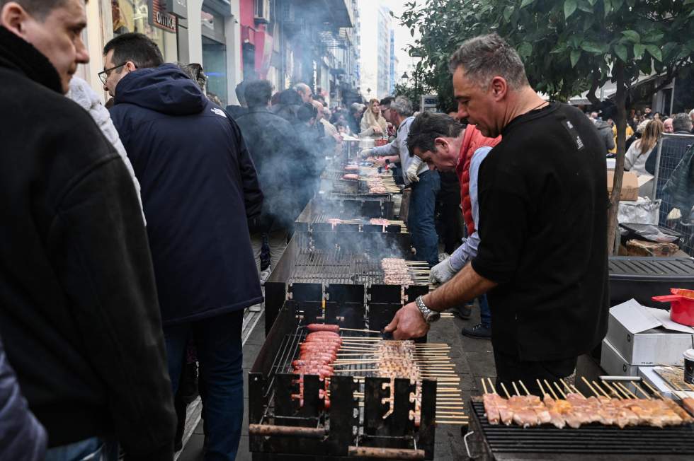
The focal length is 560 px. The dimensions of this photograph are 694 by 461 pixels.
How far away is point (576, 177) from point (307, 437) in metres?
1.92

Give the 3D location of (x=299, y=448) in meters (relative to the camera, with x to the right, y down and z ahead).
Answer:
(-0.26, 1.20, 3.07)

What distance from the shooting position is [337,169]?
11688mm

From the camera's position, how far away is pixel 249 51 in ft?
47.4

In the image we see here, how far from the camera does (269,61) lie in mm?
16562

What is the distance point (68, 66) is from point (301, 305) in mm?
3071

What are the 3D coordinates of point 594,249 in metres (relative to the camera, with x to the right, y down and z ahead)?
(1.21, 0.10, 2.73)

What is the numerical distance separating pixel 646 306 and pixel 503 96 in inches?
109

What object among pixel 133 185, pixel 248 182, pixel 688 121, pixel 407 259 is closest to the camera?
pixel 133 185

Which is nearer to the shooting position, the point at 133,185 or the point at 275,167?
the point at 133,185

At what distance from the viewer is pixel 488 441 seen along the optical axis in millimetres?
2363

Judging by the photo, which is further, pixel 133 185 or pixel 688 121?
pixel 688 121

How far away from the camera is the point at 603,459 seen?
2.23 metres

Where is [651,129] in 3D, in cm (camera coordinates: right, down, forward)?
(528, -176, 969)

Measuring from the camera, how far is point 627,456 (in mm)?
2252

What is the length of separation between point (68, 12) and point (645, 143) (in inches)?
405

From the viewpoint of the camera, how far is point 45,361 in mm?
1421

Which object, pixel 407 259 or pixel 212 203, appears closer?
pixel 212 203

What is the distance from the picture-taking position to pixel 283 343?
4219 mm

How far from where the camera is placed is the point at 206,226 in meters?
3.15

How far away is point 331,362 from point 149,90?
83.4 inches

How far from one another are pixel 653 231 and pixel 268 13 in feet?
41.3

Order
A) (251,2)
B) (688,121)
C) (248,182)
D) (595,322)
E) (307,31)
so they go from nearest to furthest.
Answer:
(595,322), (248,182), (688,121), (251,2), (307,31)
